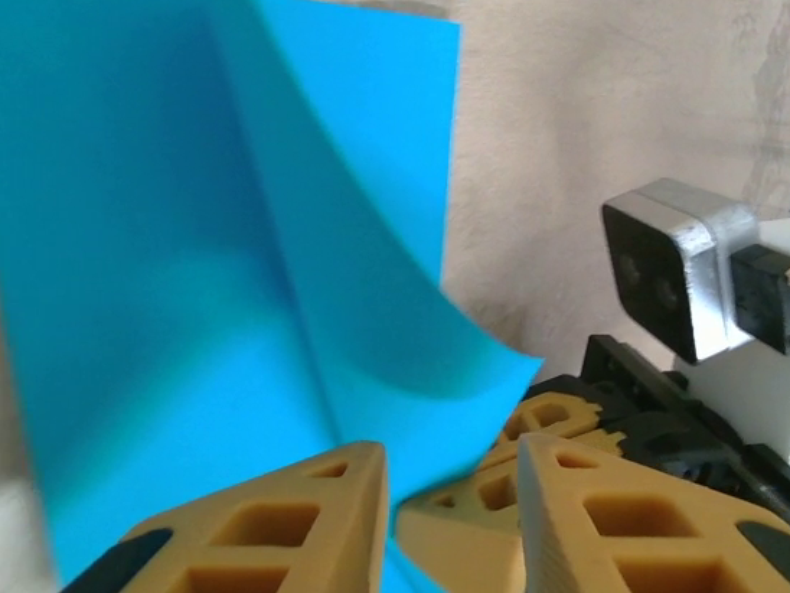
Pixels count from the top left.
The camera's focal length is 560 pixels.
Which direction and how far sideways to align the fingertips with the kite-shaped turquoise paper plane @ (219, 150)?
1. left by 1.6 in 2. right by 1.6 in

1

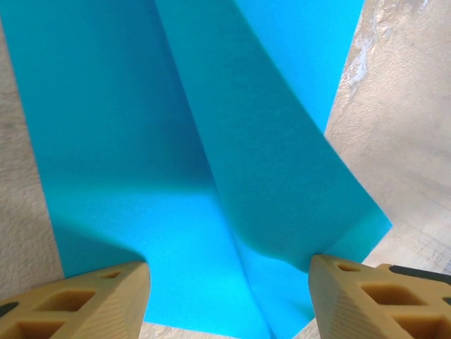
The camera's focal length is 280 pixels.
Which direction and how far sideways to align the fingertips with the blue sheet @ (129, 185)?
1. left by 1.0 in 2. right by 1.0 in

1

